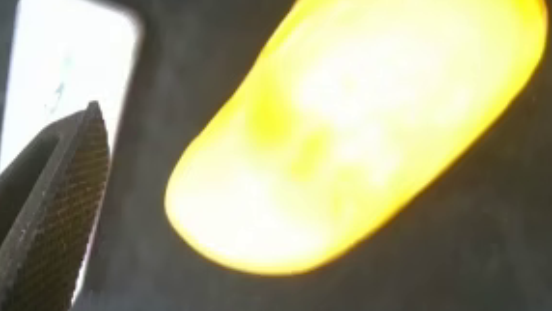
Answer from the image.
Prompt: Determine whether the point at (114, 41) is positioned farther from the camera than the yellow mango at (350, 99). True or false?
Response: True

